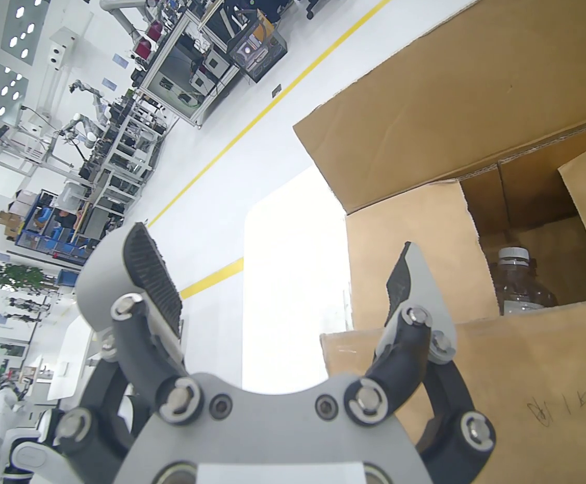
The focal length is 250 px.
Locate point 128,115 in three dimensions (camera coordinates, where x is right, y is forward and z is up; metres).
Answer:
(-2.782, 3.832, 2.127)

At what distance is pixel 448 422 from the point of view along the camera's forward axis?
0.233ft

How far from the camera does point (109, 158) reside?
3713mm

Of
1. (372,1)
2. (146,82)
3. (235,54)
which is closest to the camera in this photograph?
(372,1)

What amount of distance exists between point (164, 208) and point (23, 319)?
4222mm

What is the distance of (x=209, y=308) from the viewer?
1.772 metres

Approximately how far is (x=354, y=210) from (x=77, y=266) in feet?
19.449

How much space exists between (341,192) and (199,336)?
1.789 meters

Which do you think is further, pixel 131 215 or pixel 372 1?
pixel 131 215

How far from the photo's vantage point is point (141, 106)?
401.7cm

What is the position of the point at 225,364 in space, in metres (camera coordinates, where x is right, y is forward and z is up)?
(-0.408, 1.480, -0.739)

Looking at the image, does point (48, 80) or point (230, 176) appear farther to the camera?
point (48, 80)

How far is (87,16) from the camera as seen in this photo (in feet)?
12.269

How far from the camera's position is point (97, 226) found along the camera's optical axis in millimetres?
3992

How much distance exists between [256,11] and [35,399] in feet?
15.775

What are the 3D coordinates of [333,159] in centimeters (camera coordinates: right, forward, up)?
(4.4, 26.9, 9.0)

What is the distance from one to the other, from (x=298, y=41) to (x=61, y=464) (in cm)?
346.6

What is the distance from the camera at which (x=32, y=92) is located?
3961 millimetres

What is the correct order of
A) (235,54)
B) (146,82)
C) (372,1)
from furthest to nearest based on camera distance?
(146,82), (235,54), (372,1)

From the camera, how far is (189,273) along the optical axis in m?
2.134

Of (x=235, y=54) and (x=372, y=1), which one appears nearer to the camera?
(x=372, y=1)

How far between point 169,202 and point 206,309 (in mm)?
1849

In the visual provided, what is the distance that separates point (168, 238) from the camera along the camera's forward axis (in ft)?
8.809
